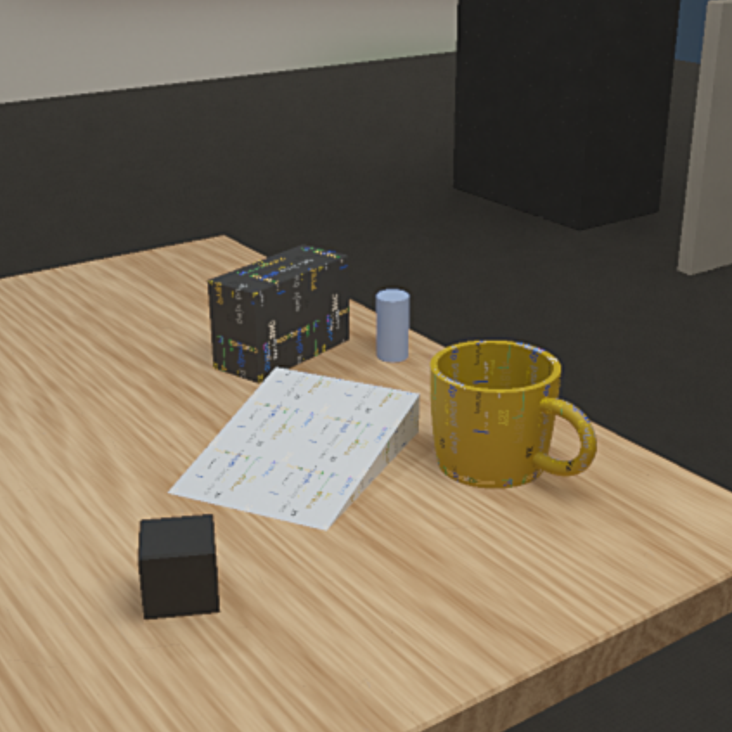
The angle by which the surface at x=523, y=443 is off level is 85 deg.
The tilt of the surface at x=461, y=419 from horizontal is 87 deg.
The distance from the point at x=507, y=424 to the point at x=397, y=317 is 0.217 m.
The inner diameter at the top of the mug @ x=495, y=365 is 0.074 m.
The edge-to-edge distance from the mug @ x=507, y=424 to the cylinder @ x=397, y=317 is 0.136 m.
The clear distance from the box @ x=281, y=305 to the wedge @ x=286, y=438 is 0.038 m.
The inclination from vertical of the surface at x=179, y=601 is 0 deg.
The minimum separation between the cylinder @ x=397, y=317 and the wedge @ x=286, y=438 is 0.101 m.
